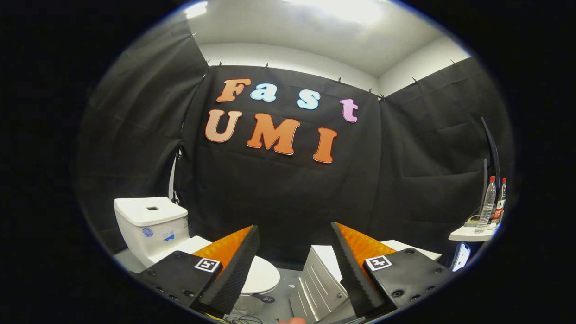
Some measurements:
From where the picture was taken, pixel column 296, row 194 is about 1.22 metres away.
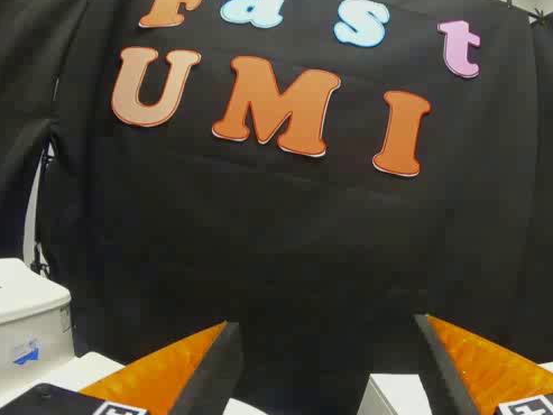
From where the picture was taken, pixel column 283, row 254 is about 1.24 metres away.
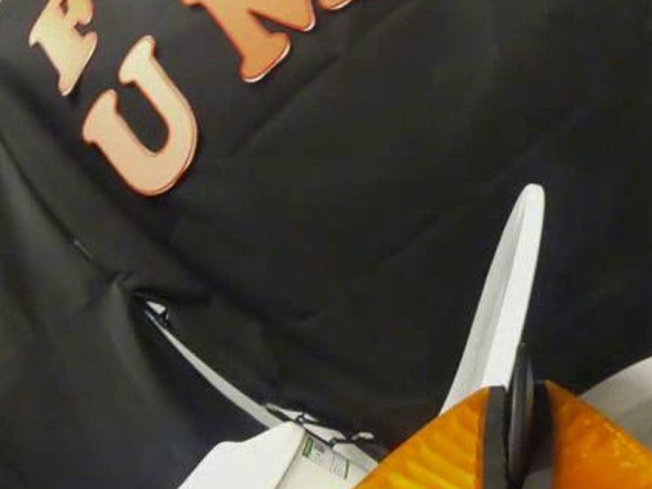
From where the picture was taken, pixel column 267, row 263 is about 1.25 metres away.
